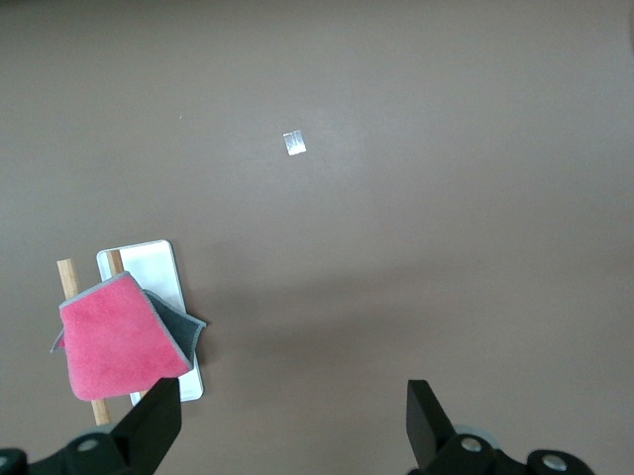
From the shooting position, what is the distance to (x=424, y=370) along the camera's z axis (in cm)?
56.3

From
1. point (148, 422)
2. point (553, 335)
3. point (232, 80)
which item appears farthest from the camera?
point (553, 335)

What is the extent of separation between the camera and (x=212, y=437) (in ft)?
1.883

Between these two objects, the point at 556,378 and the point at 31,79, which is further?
the point at 556,378

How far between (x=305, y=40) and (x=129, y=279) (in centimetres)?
38.3

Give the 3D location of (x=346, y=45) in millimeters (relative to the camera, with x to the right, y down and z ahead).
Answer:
(35, -266, 516)

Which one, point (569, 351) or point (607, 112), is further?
point (569, 351)

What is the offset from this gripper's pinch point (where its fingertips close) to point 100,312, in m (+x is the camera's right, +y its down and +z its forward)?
(-0.235, 0.016, 0.261)

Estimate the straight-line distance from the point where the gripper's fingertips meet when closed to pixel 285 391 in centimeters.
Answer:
43.4

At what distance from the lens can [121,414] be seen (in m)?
0.572

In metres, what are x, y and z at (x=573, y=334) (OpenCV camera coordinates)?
(0.370, 0.137, 0.557)

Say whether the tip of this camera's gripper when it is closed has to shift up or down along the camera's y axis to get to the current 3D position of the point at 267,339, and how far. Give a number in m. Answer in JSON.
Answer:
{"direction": "down", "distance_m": 0.081}

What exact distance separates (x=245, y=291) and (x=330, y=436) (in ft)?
0.836

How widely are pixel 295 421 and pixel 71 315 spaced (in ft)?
1.110

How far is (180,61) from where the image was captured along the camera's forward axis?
1.702ft

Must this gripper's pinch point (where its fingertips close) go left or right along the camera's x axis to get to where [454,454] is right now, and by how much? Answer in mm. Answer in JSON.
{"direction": "right", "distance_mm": 46}

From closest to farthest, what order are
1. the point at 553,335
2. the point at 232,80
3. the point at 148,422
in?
1. the point at 148,422
2. the point at 232,80
3. the point at 553,335

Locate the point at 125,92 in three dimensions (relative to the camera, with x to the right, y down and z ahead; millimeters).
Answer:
(-268, -205, 523)

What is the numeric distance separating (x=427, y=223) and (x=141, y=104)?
430mm

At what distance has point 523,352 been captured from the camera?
560 mm

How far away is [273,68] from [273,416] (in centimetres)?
49.8

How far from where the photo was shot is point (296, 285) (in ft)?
1.805

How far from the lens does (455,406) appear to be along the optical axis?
568 mm

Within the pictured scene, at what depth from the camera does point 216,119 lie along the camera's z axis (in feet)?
1.728

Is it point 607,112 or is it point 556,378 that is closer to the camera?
point 607,112

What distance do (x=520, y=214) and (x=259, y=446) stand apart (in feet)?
1.684

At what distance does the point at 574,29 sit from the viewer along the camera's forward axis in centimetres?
51.3
